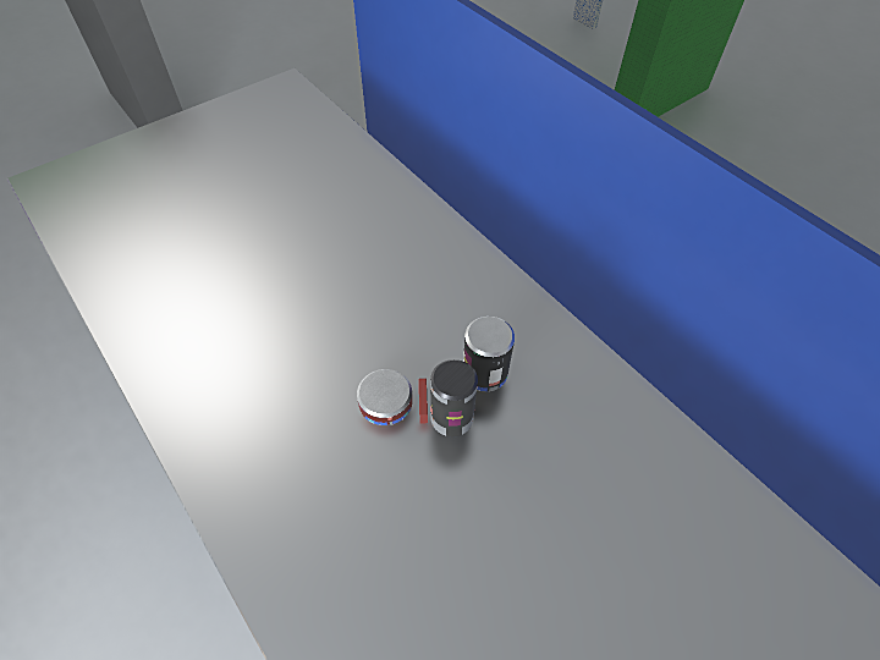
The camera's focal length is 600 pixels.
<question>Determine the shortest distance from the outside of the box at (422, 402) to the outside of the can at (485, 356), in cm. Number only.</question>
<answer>6</answer>
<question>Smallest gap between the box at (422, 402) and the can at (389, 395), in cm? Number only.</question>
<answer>1</answer>
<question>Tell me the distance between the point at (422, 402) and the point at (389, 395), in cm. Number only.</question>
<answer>5</answer>
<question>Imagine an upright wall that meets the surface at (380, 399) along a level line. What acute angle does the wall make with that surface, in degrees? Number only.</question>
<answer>90</answer>
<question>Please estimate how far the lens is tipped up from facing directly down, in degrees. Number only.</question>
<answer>36</answer>
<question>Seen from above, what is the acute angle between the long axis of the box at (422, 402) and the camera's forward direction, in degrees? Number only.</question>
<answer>3</answer>
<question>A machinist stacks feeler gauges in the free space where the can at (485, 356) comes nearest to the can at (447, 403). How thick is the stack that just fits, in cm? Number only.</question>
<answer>3</answer>
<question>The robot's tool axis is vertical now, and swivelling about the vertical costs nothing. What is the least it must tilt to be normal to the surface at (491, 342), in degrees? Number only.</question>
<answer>0</answer>
